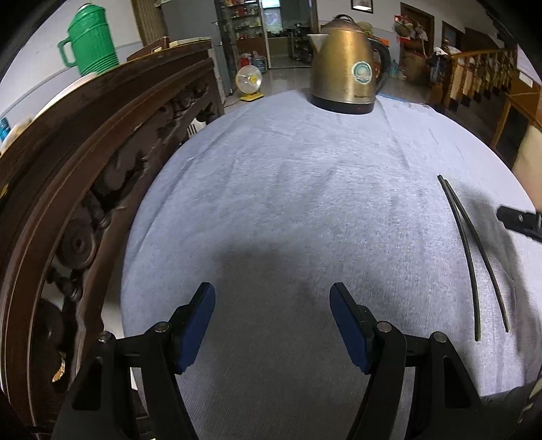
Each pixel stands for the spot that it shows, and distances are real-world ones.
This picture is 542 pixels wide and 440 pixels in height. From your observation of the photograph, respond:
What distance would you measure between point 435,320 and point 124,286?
13.28 inches

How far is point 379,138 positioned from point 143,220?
1.346 feet

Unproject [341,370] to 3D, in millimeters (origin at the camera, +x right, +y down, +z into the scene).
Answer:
(57, 110, 133)

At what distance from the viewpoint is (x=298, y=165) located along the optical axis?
27.8cm

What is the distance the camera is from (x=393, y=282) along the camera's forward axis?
0.169 m

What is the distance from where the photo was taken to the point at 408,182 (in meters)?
0.241

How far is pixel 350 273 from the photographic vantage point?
0.181m

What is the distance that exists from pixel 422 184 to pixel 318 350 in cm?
26.3

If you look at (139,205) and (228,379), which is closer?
(228,379)

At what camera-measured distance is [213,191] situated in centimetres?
26.6

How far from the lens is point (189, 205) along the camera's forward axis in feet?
0.838

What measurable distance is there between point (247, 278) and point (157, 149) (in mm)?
321

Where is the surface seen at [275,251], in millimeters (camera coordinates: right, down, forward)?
(5, 19, 204)

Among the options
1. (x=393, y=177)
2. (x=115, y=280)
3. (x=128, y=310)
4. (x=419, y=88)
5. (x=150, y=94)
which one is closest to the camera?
(x=128, y=310)

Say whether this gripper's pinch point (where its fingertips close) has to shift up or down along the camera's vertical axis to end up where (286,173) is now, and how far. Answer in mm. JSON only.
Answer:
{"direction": "up", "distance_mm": 114}

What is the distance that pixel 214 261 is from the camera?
20.5cm

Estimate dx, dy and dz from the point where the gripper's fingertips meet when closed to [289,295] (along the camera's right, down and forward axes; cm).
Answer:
(1.7, 2.1, 4.6)

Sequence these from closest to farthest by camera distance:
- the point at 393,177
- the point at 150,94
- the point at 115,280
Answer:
the point at 115,280, the point at 393,177, the point at 150,94

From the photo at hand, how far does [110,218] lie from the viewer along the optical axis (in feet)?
0.764

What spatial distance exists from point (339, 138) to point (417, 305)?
0.280m

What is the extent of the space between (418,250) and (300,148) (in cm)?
22.3

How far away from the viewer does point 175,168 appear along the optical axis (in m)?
0.315

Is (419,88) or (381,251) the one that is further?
(419,88)

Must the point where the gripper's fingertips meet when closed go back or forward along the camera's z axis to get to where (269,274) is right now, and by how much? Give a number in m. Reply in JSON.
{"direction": "forward", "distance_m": 0.060}

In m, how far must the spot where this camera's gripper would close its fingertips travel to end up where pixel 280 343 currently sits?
0.061

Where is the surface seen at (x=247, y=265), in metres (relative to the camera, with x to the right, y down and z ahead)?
(-0.022, 0.032, 0.198)

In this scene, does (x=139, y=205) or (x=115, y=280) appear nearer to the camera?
(x=115, y=280)
